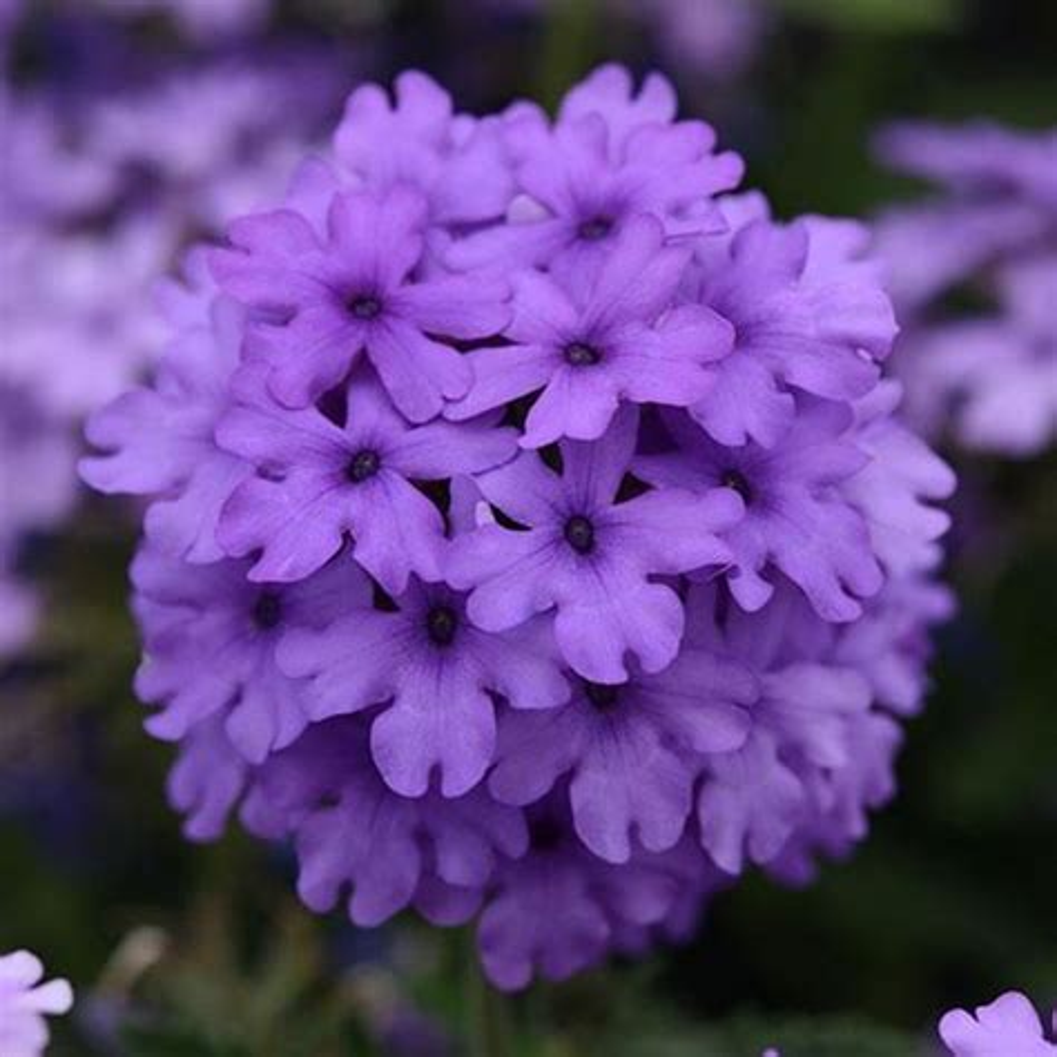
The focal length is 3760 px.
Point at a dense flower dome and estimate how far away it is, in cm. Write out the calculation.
Pixel: (531, 522)
Opposite edges: (431, 81), (618, 951)
Size in the image = sqrt((618 - 431)**2 + (951 - 81)**2) = 890 px
True size ~ 6.3 cm
Distance = focal length * true size / size in the image = 3760 * 6.3 / 890 = 26.6 cm
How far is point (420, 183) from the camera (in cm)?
28.0
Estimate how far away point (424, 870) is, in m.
0.27
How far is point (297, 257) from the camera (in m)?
0.27
